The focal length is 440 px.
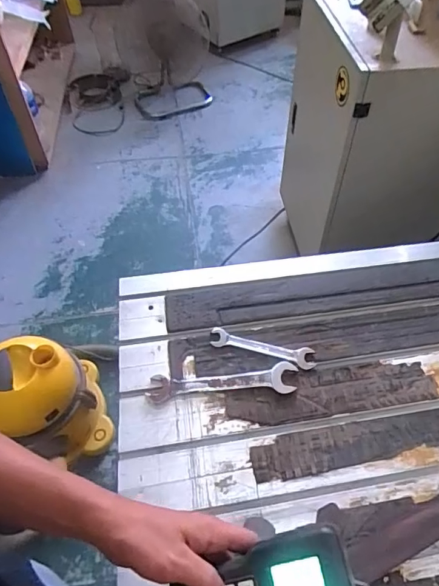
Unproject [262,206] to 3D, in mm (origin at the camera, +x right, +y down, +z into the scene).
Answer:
(207, -416, 2106)

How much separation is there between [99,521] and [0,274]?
1725 millimetres

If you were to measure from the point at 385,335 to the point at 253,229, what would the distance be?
1.263 m

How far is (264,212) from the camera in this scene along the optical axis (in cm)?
207.0

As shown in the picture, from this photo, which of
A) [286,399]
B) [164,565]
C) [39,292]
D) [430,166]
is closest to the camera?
[164,565]

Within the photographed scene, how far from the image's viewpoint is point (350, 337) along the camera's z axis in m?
0.827

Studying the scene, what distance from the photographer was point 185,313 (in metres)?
0.863

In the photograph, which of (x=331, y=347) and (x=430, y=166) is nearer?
(x=331, y=347)

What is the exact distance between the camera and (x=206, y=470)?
0.701m

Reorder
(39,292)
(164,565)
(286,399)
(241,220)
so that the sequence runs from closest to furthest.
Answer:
(164,565) < (286,399) < (39,292) < (241,220)

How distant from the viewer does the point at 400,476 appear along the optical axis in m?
0.682

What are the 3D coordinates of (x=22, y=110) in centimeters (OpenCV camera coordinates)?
(-89.4, -83.2, 206.4)

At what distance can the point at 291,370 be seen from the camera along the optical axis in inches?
30.87

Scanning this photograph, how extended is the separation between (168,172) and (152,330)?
1588 millimetres

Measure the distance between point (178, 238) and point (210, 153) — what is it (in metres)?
0.654

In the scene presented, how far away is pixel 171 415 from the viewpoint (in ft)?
2.470

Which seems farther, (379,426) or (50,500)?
(379,426)

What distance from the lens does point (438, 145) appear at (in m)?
1.241

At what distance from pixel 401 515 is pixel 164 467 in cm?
36.1

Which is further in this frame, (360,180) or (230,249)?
(230,249)

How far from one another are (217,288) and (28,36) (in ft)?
5.678

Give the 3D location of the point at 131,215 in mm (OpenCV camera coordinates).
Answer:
(-411, -363, 2114)

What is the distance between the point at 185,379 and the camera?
0.782m
